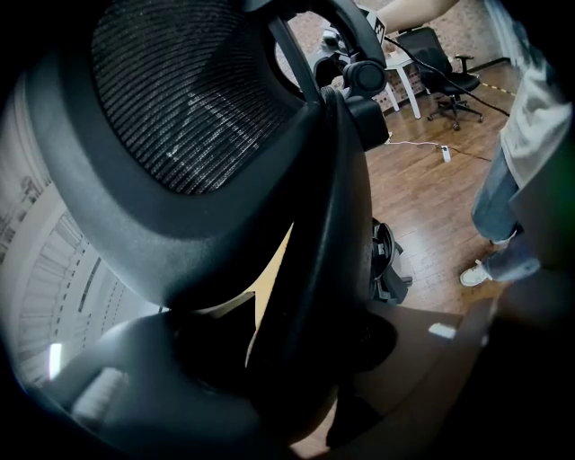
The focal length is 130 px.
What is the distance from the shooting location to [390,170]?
3.734 feet

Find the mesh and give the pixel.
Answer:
(180, 108)

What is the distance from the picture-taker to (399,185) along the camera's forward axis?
1.016 metres

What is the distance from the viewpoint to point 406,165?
1018 millimetres
